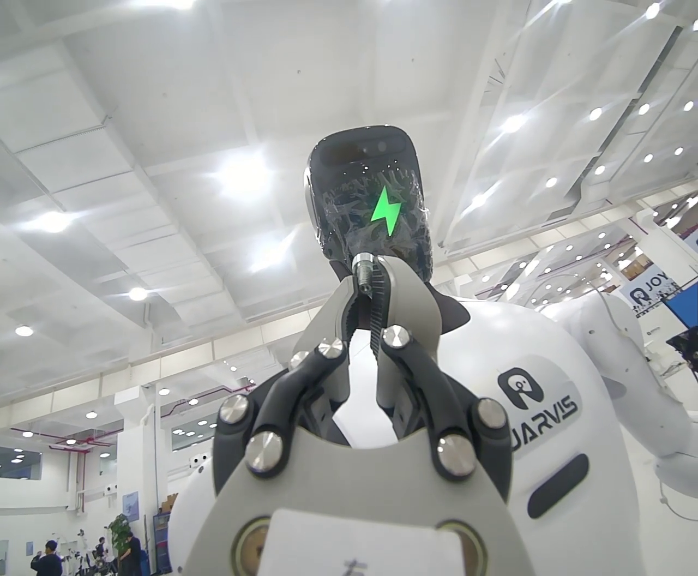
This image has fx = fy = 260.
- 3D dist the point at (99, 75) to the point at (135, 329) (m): 3.4
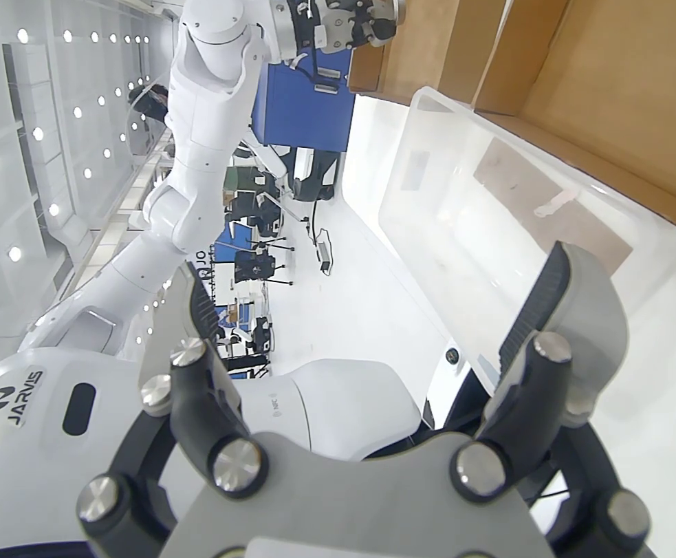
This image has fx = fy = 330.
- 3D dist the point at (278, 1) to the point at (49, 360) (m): 0.5
